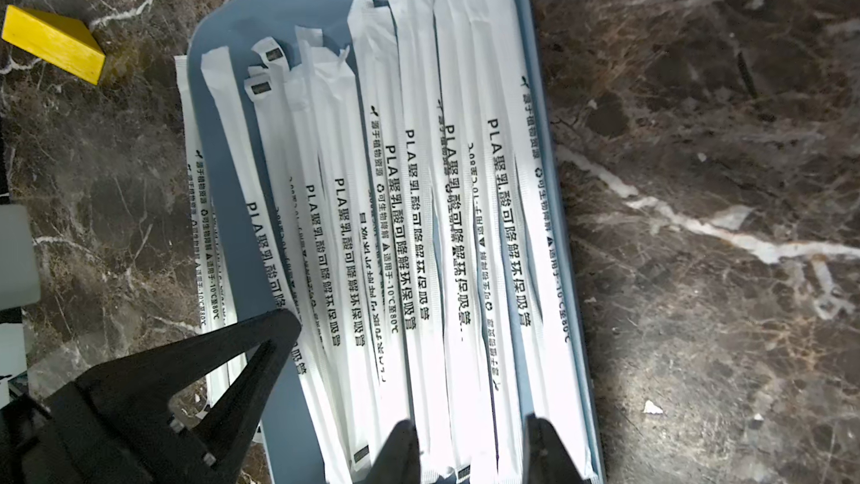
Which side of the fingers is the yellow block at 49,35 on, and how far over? Probably 12.7 in to the left.
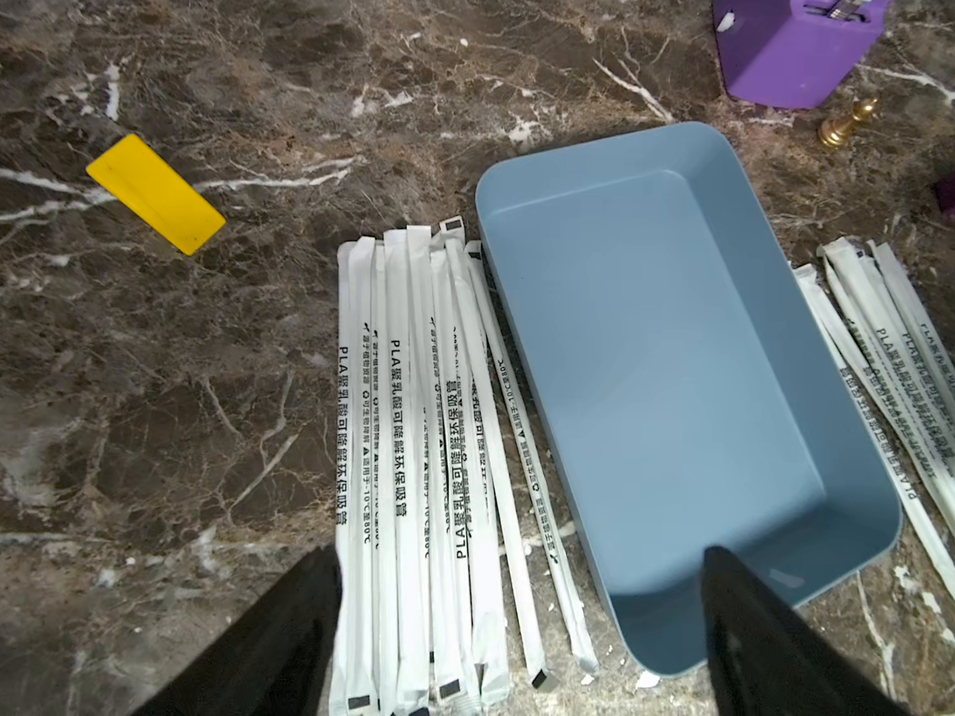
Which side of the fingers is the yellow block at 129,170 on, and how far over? Probably 7.9 in to the left.
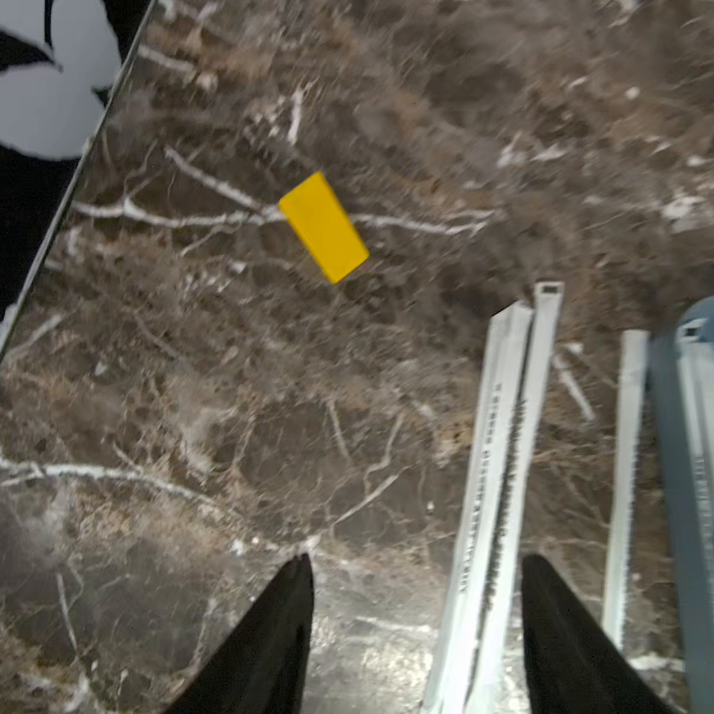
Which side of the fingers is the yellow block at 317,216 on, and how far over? Probably 2.1 in to the left.
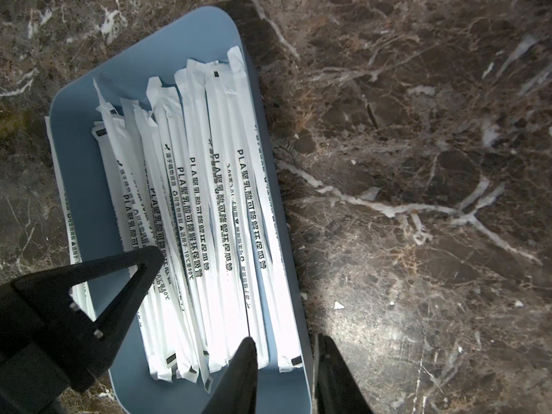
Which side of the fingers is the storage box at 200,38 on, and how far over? Probably 2.4 in to the left.
